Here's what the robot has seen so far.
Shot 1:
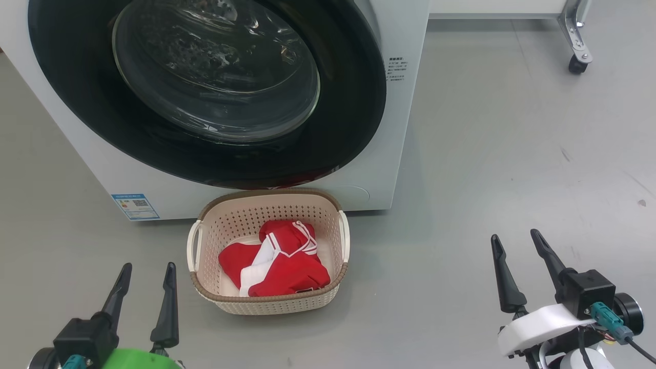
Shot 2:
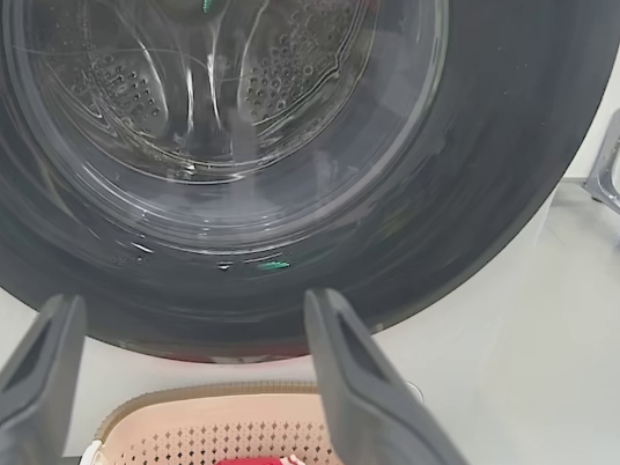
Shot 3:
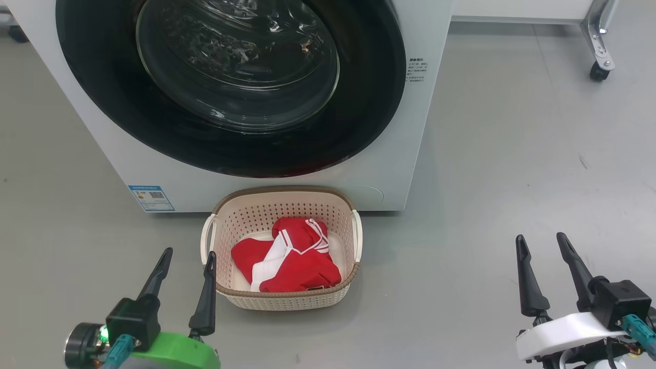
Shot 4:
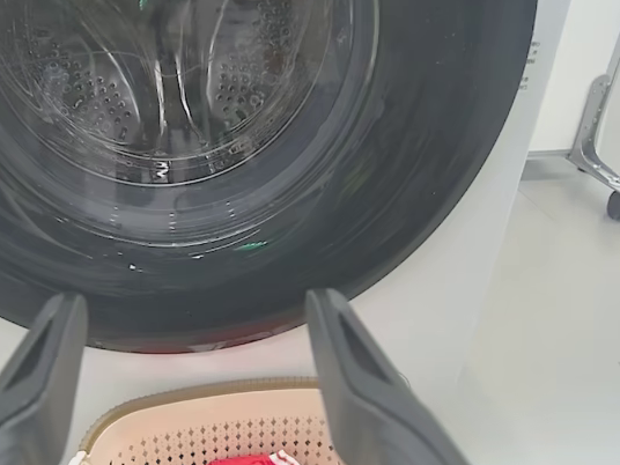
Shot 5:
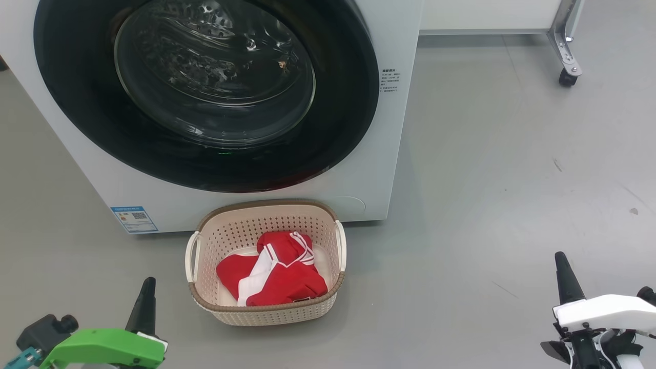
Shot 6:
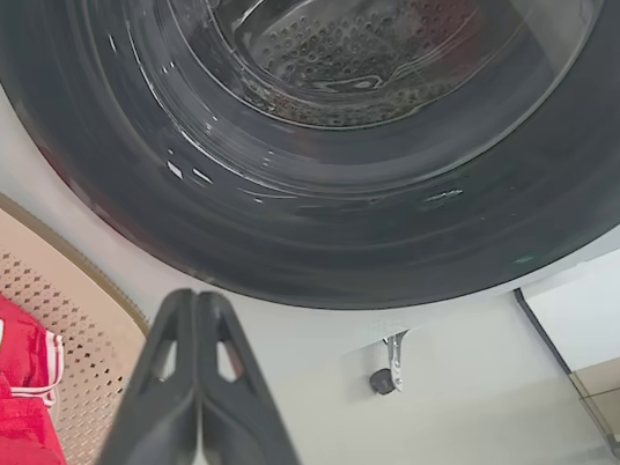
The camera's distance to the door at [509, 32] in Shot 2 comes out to 362 millimeters.
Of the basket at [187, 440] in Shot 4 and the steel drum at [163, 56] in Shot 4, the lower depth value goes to the steel drum.
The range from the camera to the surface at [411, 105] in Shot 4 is 386 millimeters.
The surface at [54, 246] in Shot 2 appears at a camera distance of 391 millimeters.
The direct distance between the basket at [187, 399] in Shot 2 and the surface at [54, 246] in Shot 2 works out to 206 millimeters.
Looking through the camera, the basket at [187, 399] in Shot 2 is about 520 millimeters away.
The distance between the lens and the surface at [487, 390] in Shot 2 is 785 millimeters.
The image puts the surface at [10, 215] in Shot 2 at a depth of 373 millimeters.
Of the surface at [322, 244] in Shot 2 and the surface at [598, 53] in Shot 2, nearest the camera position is the surface at [598, 53] in Shot 2.
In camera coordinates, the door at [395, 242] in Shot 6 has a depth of 406 millimeters.
